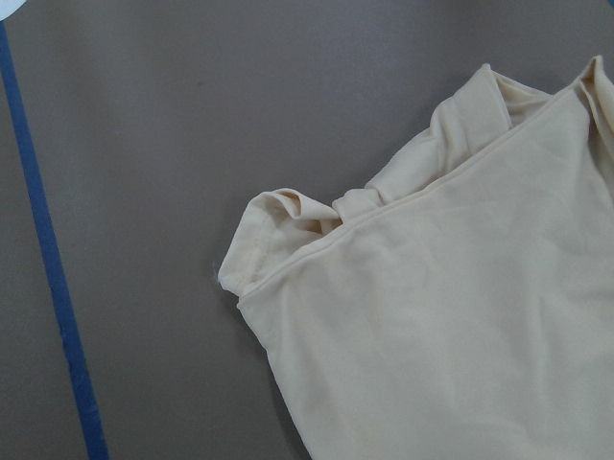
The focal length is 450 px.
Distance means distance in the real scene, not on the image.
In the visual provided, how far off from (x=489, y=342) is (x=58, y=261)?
9.81 inches

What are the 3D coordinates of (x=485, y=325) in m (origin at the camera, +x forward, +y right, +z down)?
(0.237, 0.095, 0.049)

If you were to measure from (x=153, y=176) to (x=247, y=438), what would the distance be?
0.533ft

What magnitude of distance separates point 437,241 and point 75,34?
0.289m

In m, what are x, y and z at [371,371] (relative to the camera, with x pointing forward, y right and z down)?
(0.234, 0.034, 0.073)

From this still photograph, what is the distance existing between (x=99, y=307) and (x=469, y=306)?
20.7 cm

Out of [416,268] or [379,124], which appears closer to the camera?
[416,268]

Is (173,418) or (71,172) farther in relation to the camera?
(71,172)

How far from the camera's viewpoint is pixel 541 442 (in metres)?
0.219

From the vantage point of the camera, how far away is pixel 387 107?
0.929ft

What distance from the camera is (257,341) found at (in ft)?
0.797

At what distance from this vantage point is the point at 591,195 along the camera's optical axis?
0.839ft

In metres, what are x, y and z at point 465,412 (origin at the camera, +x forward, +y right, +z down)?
(0.225, 0.080, 0.091)

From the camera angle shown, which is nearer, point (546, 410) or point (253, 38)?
point (546, 410)

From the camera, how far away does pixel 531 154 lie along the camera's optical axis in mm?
266

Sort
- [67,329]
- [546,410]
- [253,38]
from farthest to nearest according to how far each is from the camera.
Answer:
[253,38] > [67,329] > [546,410]

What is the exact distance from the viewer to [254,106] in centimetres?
28.9

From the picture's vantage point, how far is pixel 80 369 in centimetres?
24.4

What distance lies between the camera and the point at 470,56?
0.291 m

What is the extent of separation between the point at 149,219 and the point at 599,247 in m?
0.258

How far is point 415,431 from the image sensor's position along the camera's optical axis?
22.4cm

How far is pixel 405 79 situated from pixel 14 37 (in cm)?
28.0

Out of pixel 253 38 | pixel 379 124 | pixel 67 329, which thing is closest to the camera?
pixel 67 329
